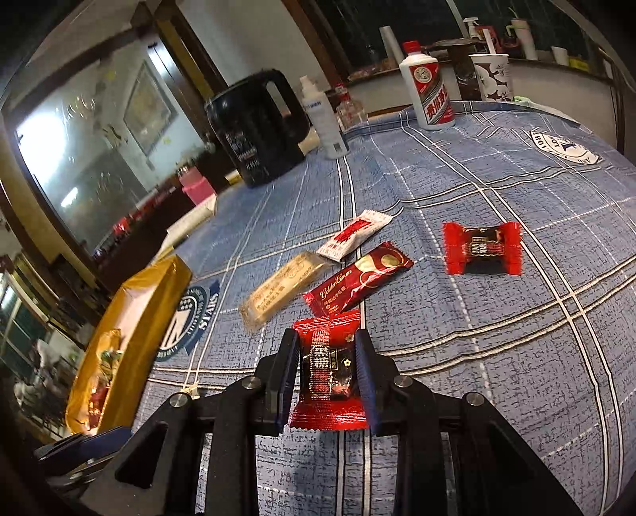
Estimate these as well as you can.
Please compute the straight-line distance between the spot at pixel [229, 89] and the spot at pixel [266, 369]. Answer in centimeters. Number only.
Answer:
52.0
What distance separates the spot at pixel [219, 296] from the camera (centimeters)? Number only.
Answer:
26.1
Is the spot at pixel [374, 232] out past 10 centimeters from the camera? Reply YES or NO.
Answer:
YES
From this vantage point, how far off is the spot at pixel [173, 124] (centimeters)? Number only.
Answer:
147.2
